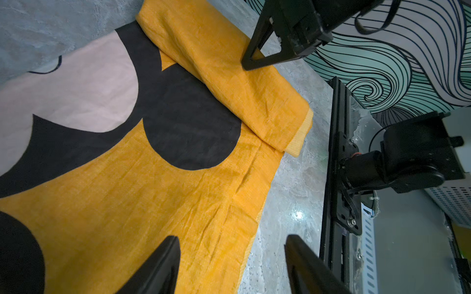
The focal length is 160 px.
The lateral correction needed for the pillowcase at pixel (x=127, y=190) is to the left.
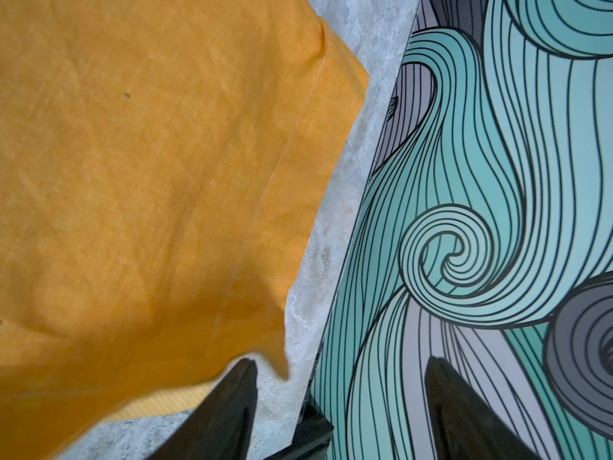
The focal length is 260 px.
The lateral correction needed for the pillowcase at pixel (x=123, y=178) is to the left.
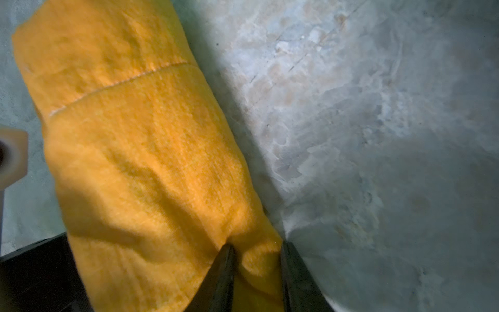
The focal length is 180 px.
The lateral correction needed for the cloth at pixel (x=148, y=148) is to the left.
